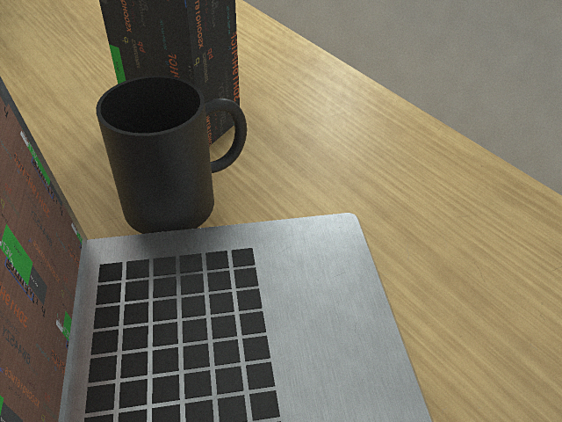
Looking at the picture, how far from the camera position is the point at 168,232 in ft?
1.341

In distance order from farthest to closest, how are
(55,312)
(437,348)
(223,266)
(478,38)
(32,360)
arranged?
(478,38), (223,266), (437,348), (55,312), (32,360)

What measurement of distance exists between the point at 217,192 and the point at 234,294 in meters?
0.118

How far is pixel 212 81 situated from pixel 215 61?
1.8 cm

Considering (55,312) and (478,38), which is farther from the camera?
(478,38)

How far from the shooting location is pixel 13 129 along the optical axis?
306mm

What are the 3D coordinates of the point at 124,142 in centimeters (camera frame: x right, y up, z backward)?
(-10.5, 4.6, -35.7)

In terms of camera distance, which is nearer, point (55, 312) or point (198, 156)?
point (55, 312)

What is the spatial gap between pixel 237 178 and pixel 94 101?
19.4 centimetres

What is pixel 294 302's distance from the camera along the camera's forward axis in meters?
0.365

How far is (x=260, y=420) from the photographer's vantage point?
307mm

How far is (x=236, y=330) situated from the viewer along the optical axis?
34.9 centimetres

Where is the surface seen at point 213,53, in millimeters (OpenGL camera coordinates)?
(-57, 133, -450)

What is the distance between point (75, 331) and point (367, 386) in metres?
0.190

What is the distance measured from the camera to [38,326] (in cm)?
29.2

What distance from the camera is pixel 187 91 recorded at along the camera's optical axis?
40.2cm

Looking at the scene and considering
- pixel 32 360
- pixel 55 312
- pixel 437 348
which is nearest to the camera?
pixel 32 360

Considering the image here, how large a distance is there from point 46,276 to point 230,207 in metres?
0.167

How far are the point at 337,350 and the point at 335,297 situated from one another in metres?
0.041

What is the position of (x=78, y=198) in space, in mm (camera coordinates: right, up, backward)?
(-171, 11, -451)

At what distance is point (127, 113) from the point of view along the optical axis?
0.411m

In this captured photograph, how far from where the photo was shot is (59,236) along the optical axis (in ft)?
1.136

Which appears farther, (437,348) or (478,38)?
(478,38)
